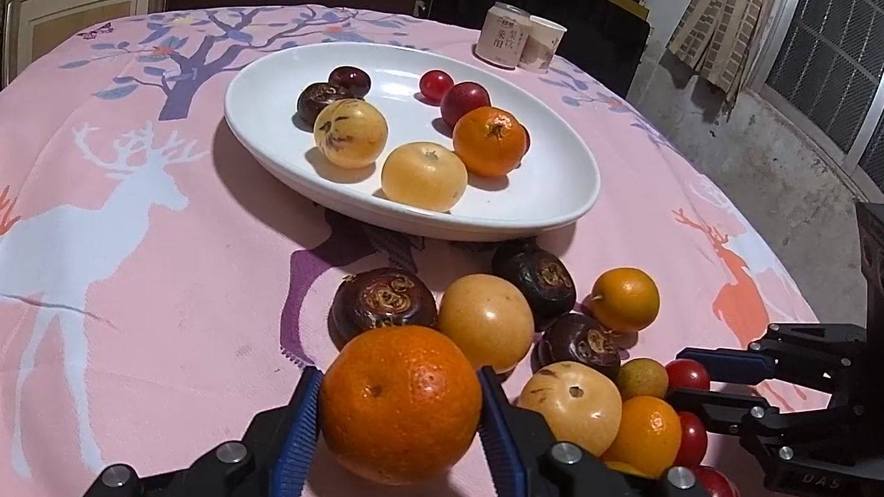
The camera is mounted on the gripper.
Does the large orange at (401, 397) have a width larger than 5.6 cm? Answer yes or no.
No.

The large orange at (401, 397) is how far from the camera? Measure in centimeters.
~9.6 cm.

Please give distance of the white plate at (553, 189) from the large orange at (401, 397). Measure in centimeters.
~20.8 cm.

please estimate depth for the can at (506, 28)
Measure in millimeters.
~454 mm.

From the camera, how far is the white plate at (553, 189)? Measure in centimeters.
~25.2 cm.

